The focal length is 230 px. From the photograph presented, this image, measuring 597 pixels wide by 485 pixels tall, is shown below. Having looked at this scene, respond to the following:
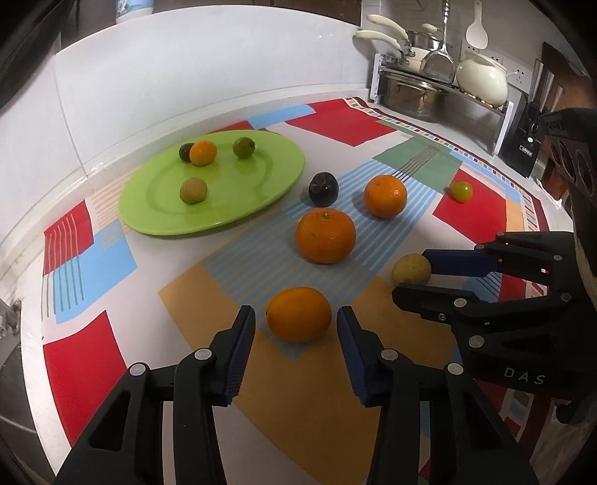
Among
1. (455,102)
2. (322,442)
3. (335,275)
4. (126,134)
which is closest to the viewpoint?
(322,442)

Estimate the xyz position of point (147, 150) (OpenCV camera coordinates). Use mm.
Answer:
(-214, -149, 256)

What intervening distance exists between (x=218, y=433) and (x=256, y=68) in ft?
1.56

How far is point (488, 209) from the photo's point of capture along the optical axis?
0.738ft

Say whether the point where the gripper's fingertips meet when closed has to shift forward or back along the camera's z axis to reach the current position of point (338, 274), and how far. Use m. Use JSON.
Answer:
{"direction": "forward", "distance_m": 0.029}

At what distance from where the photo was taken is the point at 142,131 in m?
0.24

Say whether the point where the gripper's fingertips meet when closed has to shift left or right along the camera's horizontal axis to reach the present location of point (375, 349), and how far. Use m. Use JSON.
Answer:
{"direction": "right", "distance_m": 0.031}

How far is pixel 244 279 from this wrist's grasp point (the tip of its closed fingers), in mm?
47

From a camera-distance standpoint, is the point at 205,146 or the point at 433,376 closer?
the point at 433,376

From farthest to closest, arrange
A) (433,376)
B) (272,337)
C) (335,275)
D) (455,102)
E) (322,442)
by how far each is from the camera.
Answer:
1. (455,102)
2. (335,275)
3. (272,337)
4. (322,442)
5. (433,376)

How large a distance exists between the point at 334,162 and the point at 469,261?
204mm

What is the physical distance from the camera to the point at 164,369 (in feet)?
0.23

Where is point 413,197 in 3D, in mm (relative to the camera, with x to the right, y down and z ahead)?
(130, -62, 226)

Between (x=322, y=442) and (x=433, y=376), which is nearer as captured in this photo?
(x=433, y=376)

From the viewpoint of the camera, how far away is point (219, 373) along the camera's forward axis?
0.07 metres

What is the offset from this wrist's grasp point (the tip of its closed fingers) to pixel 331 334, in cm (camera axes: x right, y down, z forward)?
(2.1, 1.4, 0.1)

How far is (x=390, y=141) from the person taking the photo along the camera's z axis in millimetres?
334

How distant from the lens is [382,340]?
0.416ft

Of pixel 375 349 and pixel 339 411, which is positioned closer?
pixel 375 349

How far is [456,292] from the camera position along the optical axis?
0.316 ft

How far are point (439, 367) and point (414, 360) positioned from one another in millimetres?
20

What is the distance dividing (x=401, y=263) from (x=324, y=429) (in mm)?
114

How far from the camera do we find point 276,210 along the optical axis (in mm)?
205

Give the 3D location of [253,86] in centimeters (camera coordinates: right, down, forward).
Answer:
(-7.7, -29.9, 32.8)

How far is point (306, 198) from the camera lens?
21.7 cm

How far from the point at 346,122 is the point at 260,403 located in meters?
0.45

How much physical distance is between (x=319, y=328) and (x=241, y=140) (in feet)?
0.77
